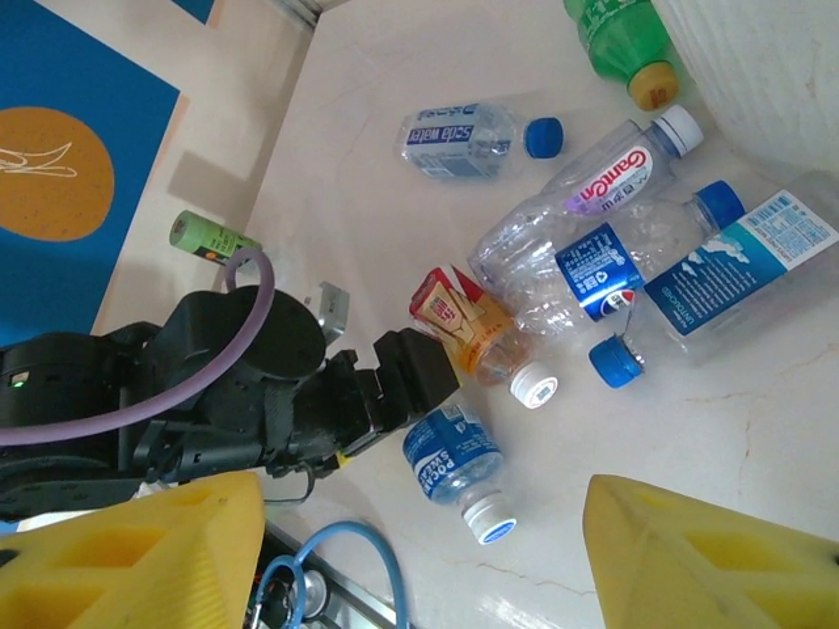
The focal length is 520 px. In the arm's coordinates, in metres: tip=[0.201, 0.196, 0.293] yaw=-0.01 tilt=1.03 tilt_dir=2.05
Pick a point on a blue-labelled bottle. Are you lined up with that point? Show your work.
Blue-labelled bottle: pixel (455, 459)
Where the gripper would land if lowered straight down: (716, 518)
Offset right in the picture ≈ -0.144 m
Offset up in the picture ≈ 0.040 m
Picture right, in the arm's axes = (cos(yaw), sin(yaw)) = (cos(-0.01), sin(-0.01)) = (1.000, -0.010)
Picture up, in the arm's axes = (-sin(yaw), cos(yaw)) = (0.010, 1.000)
Move = offset right × picture right + offset up × picture up = -0.144 × (1.000, -0.010) + 0.040 × (0.010, 1.000) = (-0.144, 0.041) m
Target = tip + move = (0.201, 0.196) + (-0.144, 0.041) = (0.057, 0.237) m
Length of the move = √((-0.144)² + 0.041²) = 0.150 m
Lined up (within 0.02 m)? 0.150 ≥ 0.02, so no
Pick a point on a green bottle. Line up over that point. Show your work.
Green bottle: pixel (624, 38)
Where the gripper would land if lowered straight down: (716, 518)
Offset right in the picture ≈ 0.013 m (as if seen from straight overhead; perspective puts the point's pixel left of the landing spot)
Offset up in the picture ≈ 0.325 m
Picture right, in the arm's axes = (cos(yaw), sin(yaw)) = (cos(-0.01), sin(-0.01)) = (1.000, -0.010)
Picture up, in the arm's axes = (-sin(yaw), cos(yaw)) = (0.010, 1.000)
Move = offset right × picture right + offset up × picture up = 0.013 × (1.000, -0.010) + 0.325 × (0.010, 1.000) = (0.016, 0.325) m
Target = tip + move = (0.201, 0.196) + (0.016, 0.325) = (0.217, 0.521) m
Length of the move = √(0.016² + 0.325²) = 0.325 m
Lined up already (within 0.02 m)? 0.325 ≥ 0.02, so no
